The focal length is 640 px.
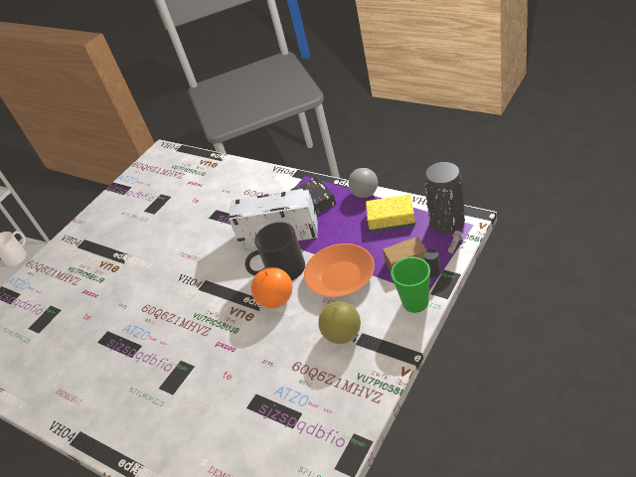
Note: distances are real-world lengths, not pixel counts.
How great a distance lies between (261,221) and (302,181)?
22.5 cm

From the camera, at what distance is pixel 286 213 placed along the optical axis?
1341 mm

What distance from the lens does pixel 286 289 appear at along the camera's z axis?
1239 millimetres

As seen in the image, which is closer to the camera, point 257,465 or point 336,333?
point 257,465

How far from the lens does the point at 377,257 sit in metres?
1.314

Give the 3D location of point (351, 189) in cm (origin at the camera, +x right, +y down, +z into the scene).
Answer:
(7.4, -10.9, 142.7)

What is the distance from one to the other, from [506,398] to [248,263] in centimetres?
94.1

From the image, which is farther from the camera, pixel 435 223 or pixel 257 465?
pixel 435 223

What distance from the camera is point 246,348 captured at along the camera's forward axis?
1220mm

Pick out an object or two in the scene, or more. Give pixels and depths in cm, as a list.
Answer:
- sponge [390, 213]: 134.9 cm
- cup [410, 275]: 119.9 cm
- jar [444, 197]: 124.5 cm
- cylinder [432, 261]: 121.6 cm

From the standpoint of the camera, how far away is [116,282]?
1426mm

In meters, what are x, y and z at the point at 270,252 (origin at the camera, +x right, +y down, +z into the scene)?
(-0.092, 0.028, 1.260)

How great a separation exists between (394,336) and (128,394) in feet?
1.645

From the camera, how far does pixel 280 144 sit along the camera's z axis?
2920 mm

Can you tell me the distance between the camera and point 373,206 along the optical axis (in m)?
1.375

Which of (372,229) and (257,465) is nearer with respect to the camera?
(257,465)

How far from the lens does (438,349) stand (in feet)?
6.480

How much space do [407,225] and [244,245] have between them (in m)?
0.355
